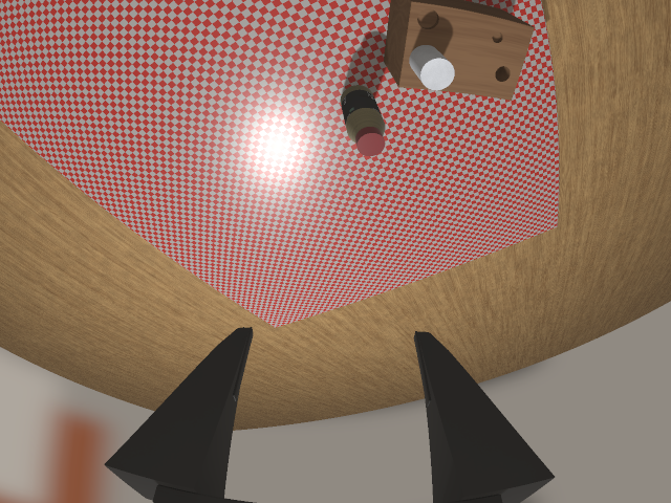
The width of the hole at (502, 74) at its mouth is 1.9 cm.
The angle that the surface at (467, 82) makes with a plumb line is 90°.
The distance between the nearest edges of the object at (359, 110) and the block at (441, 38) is 4.1 cm.
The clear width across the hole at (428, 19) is 2.2 cm.
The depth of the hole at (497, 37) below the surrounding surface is 0.5 cm.
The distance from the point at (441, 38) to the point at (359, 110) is 12.1 cm.
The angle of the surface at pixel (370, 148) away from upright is 90°.
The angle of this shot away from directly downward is 52°.
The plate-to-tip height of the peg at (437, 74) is 3.9 cm.
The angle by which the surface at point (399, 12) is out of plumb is 0°.
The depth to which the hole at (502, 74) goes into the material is 2.4 cm.
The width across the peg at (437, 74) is 3.3 cm.
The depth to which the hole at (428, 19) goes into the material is 0.6 cm.
